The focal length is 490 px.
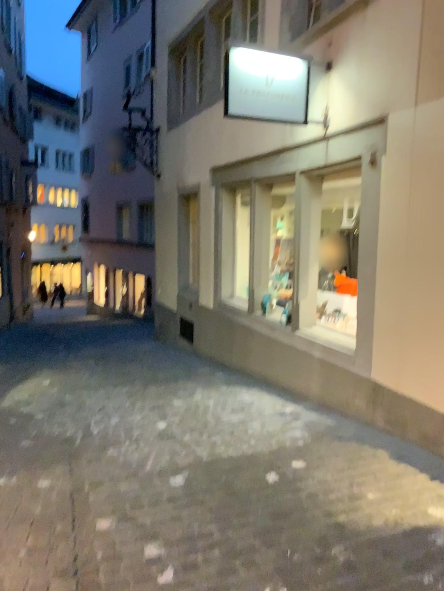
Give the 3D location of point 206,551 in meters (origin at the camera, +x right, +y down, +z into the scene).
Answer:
(-0.07, 1.22, 2.29)

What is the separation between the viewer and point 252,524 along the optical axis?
2.50 m

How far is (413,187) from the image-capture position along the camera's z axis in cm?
352

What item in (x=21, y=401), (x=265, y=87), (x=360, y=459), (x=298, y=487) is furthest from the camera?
(x=21, y=401)

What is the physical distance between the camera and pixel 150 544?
2.35 metres

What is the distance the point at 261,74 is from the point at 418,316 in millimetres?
2384

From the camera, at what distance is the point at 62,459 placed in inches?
135

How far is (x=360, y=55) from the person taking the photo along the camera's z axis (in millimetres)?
4051

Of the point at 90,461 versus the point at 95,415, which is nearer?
the point at 90,461

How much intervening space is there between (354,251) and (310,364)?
127 centimetres

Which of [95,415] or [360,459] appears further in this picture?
[95,415]

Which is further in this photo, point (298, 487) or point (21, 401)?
point (21, 401)

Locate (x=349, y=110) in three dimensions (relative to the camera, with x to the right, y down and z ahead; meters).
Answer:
(1.11, -1.54, 4.26)

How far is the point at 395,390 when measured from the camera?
12.4 ft

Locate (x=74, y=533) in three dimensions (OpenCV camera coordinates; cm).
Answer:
(-73, 122, 246)

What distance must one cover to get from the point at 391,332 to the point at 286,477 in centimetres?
148

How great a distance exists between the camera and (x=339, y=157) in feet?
14.3

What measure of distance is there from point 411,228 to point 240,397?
7.84ft

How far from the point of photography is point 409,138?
3562 mm

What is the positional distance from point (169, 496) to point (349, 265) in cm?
269

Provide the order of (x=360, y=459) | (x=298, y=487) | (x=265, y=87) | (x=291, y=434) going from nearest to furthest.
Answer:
(x=298, y=487) < (x=360, y=459) < (x=291, y=434) < (x=265, y=87)

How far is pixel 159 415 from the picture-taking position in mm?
4387

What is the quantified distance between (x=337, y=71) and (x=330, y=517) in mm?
3646
